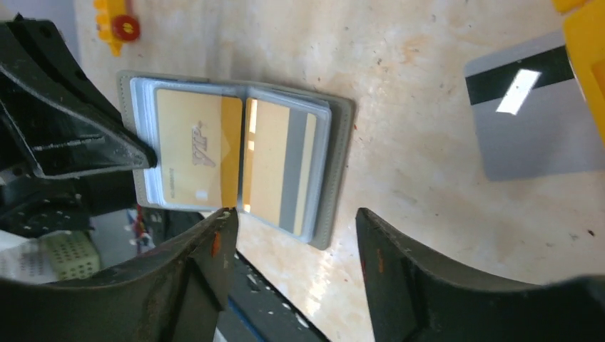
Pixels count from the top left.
Prompt: Is the spot at 92,231 more in the foreground than the spot at 43,149?
Response: No

Prompt: Checking: how far is the spot at 382,49 from my camera right now?
Response: 6.3 in

Prompt: How far would I have to move to get from the spot at 382,49 to the spot at 187,89 in a straight line?
Response: 4.7 in

